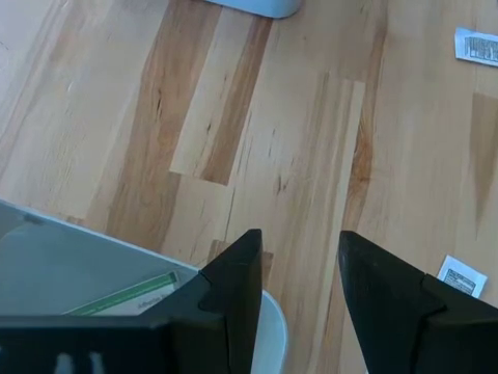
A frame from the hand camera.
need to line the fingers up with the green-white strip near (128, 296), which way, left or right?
left

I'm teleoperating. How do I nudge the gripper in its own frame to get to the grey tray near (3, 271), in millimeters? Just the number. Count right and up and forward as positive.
(-186, -67, 87)

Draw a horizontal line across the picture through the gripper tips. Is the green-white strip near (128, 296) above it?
No.

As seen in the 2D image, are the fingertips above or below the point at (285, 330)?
Above.

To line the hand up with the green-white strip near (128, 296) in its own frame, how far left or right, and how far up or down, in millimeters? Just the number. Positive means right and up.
(-107, -84)

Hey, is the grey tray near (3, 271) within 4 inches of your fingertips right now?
No.

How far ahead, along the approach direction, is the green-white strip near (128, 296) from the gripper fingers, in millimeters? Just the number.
85

